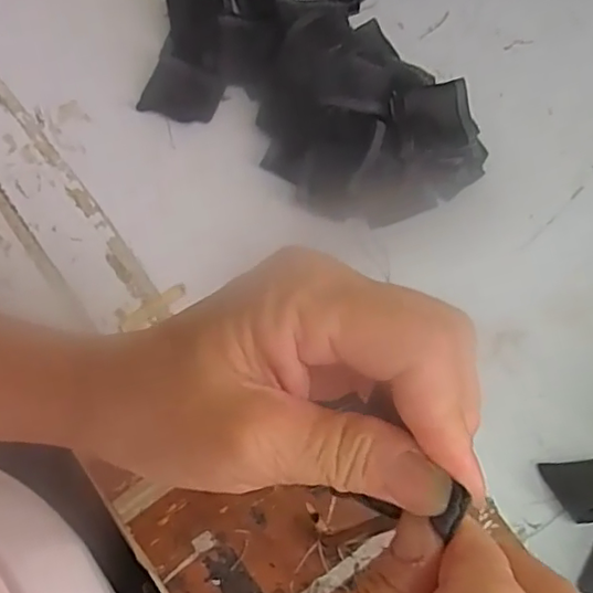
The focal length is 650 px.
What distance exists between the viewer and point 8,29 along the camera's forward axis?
1.613 ft

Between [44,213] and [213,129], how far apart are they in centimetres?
13.1

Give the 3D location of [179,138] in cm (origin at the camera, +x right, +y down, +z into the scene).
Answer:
(-8.4, -11.1, 46.1)

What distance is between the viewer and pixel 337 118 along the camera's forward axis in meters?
0.44

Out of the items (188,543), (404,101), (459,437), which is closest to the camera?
(459,437)

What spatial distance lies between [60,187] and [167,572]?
26.5 centimetres

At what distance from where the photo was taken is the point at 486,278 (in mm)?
435

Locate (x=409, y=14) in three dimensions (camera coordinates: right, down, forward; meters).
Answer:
(0.083, -0.213, 0.514)

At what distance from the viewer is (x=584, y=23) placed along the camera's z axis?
530 mm

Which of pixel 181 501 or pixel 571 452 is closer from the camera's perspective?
pixel 181 501

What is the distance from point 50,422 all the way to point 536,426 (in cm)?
31.2

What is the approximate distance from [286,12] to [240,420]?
39.9 cm

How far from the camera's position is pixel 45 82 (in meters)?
0.47

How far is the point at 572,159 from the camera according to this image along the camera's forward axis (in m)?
0.48

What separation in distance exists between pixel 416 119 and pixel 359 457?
1.093 ft

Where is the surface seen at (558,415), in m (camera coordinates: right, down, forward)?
(0.160, 0.075, 0.412)

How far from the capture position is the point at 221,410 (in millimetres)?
156

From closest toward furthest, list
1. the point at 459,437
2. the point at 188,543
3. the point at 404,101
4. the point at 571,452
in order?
the point at 459,437
the point at 188,543
the point at 571,452
the point at 404,101

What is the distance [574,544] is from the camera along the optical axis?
386 millimetres

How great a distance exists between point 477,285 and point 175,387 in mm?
307

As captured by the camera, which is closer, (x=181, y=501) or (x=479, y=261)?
(x=181, y=501)

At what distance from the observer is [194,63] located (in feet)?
1.58

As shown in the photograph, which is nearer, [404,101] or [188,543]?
[188,543]
